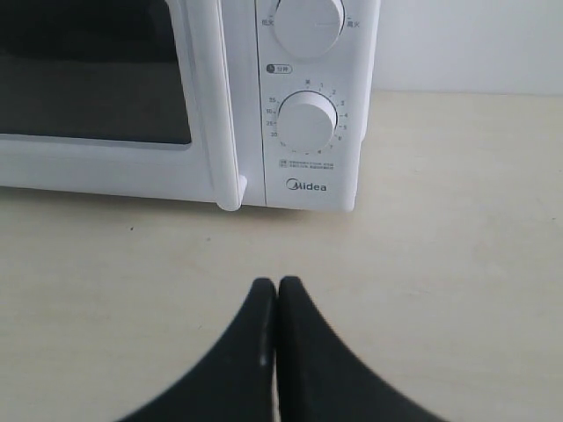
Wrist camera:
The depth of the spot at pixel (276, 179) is 37.5 centimeters.
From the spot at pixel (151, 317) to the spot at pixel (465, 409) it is 22.3 centimeters.
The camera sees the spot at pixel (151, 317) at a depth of 32.9 centimeters.
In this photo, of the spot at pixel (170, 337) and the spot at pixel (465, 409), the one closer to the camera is the spot at pixel (465, 409).
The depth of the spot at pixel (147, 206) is 44.2 centimeters.
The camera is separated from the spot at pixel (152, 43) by 32.7 centimeters.
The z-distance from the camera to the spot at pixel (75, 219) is 42.8 centimeters.
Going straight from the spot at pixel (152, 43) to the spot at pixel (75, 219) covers 20.1 centimeters.
